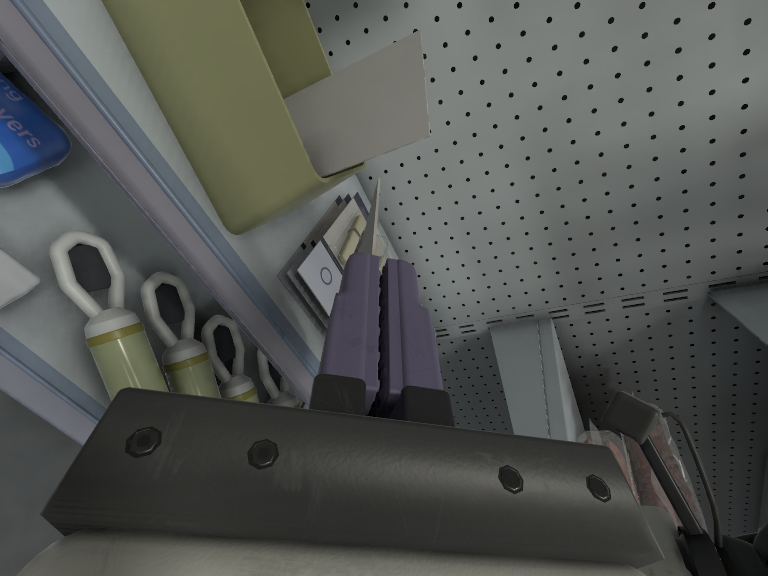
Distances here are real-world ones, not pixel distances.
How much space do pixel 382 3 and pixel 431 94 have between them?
104mm

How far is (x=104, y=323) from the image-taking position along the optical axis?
381 millimetres

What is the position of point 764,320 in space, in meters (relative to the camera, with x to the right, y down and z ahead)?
(0.447, 0.038, 0.419)

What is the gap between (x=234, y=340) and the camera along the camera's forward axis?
1.754ft

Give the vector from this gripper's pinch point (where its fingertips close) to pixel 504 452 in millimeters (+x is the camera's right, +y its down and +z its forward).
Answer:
(27, 28, -64)

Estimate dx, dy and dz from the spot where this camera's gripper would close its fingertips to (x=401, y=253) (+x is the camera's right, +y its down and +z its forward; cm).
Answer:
(3.3, -5.9, 44.4)

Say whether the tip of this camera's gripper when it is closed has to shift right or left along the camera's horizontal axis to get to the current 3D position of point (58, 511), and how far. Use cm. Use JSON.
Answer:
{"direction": "left", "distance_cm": 3.8}

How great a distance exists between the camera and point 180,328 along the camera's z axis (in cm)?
49.7

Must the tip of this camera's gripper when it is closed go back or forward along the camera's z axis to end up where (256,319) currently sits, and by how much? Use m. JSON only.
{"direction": "forward", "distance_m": 0.180}

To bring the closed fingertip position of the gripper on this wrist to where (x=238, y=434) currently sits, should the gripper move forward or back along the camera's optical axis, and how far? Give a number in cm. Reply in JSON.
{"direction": "back", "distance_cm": 7.3}

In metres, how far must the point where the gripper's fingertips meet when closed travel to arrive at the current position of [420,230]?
0.42

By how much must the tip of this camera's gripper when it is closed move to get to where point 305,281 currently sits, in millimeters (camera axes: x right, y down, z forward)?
(-67, -9, 192)

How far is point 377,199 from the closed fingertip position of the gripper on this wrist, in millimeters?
60

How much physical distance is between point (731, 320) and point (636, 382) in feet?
0.70

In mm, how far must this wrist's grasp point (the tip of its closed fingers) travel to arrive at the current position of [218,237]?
202

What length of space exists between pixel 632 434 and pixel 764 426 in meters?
0.64

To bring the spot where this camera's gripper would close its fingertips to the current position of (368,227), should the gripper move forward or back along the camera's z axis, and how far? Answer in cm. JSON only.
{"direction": "forward", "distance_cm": 5.6}

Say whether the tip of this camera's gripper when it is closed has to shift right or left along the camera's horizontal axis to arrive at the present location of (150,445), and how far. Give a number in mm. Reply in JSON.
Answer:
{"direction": "left", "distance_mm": 31}

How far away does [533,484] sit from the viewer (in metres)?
0.06

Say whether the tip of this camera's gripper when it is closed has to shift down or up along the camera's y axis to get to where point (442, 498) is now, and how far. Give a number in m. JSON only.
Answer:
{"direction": "down", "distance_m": 0.031}
